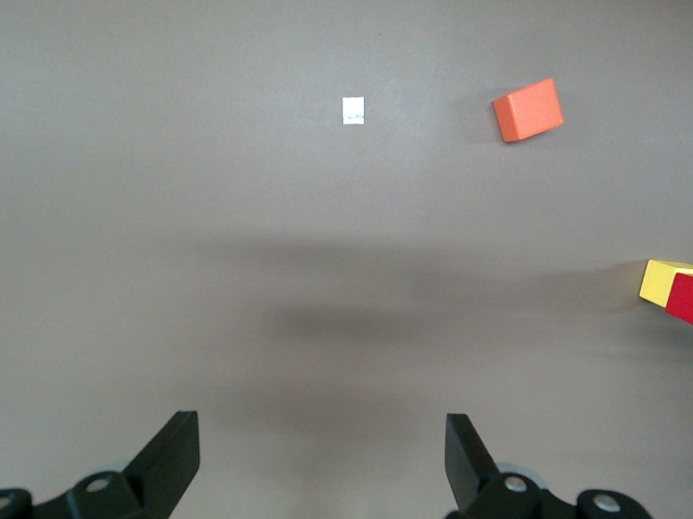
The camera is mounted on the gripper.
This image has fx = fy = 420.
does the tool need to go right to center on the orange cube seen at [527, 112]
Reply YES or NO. YES
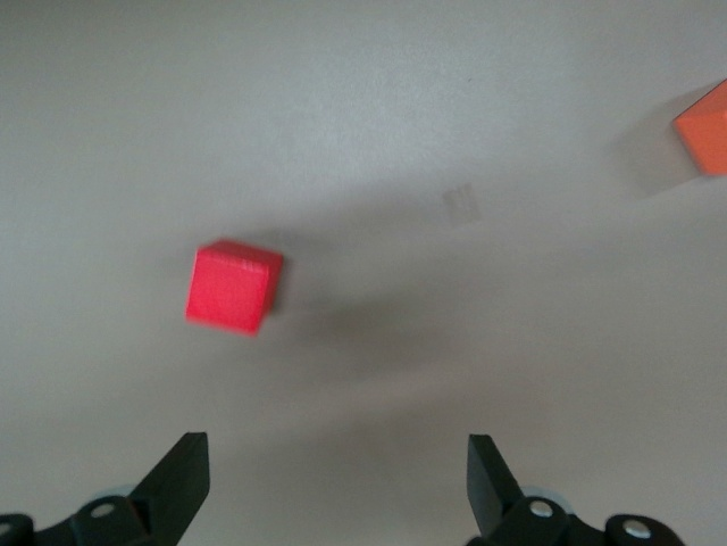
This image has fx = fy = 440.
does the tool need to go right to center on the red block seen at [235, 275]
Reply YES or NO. NO
